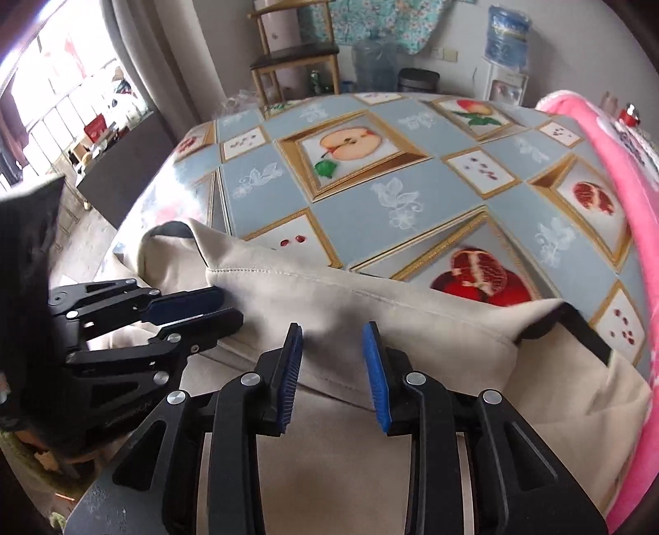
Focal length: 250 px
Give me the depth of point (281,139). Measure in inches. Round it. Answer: 12 inches, roughly.
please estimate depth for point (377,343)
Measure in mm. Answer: Maybe 102 millimetres.
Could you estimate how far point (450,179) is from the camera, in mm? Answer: About 223 millimetres from the camera.
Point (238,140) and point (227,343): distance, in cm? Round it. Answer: The distance is about 30 centimetres.
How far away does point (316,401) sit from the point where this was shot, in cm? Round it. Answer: Approximately 13 centimetres.
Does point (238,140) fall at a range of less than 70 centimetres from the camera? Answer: Yep.
